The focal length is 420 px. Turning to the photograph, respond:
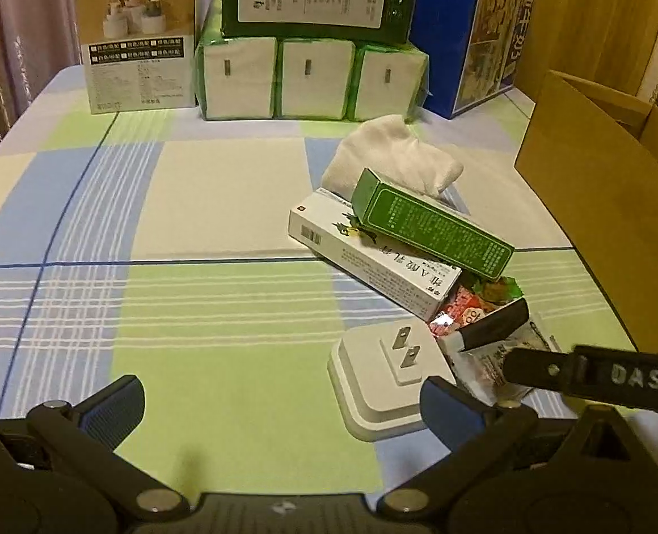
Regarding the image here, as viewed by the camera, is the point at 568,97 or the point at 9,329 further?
the point at 568,97

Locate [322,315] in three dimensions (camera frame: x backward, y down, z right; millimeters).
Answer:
(-277, 32, -4)

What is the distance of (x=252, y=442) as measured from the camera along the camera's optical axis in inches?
8.17

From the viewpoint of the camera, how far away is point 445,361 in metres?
0.23

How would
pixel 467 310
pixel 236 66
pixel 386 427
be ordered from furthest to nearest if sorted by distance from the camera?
pixel 236 66
pixel 467 310
pixel 386 427

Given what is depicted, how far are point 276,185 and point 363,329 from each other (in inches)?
7.17

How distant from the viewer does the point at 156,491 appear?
0.06 m

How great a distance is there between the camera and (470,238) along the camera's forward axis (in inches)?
11.02

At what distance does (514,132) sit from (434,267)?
0.36 m

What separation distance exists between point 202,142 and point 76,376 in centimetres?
27.1

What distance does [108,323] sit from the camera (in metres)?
0.24

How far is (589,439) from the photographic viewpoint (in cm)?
7.4

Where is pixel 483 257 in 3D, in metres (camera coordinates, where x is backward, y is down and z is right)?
(-0.286, -0.007, 0.110)

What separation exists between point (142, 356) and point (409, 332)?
6.27 inches

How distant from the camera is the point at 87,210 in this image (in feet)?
1.03

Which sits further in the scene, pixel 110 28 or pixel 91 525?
pixel 110 28

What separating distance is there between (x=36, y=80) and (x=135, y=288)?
1403 millimetres

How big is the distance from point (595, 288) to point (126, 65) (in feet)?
1.74

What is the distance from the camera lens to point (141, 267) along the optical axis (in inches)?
11.12

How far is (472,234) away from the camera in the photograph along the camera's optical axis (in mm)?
279

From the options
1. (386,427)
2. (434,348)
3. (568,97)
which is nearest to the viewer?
(386,427)

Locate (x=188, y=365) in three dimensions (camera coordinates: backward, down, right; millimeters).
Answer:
(-235, 58, -82)
